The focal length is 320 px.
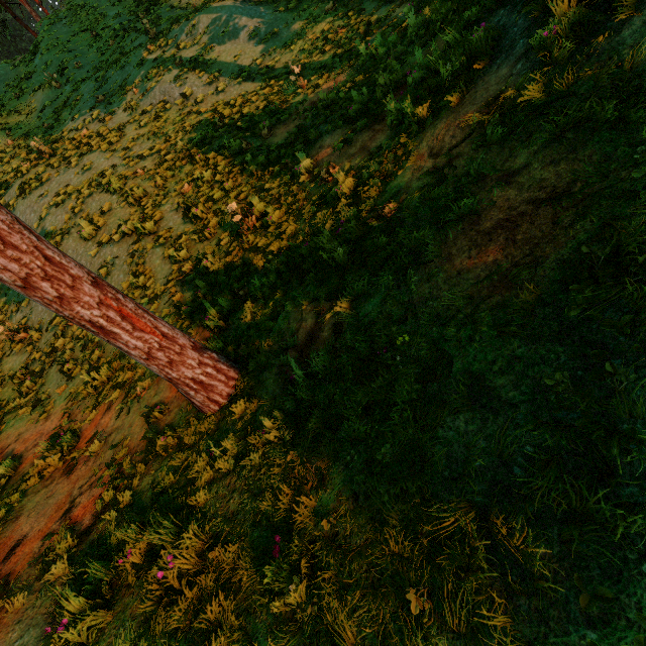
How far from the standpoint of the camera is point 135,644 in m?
2.93

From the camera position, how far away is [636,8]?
99.1 inches

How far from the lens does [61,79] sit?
62.5 feet

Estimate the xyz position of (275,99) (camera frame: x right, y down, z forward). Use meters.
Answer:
(-1.76, -8.19, 11.84)

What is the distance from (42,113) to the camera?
18.5 m

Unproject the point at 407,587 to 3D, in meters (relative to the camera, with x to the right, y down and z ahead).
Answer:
(0.49, 1.55, 1.88)

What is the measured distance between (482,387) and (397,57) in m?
8.46

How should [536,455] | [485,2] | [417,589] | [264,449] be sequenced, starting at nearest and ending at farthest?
1. [536,455]
2. [417,589]
3. [264,449]
4. [485,2]

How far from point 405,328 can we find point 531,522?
1698mm

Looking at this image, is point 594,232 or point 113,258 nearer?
point 594,232

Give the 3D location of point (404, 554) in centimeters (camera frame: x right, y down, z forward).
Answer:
(51, 146, 204)

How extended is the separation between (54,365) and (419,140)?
1042 cm

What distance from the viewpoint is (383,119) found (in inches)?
240

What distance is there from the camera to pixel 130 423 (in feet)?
19.2

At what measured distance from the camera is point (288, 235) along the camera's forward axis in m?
6.45

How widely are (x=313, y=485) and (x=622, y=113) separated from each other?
3630mm

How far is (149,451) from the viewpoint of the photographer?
194 inches

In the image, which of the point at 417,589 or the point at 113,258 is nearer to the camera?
the point at 417,589

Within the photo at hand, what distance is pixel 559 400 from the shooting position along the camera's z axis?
1812mm

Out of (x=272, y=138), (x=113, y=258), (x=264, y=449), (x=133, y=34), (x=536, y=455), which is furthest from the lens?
(x=133, y=34)

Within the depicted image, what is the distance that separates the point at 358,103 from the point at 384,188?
4.12 metres

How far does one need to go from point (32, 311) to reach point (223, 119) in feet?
30.9

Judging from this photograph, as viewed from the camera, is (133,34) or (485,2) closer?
(485,2)
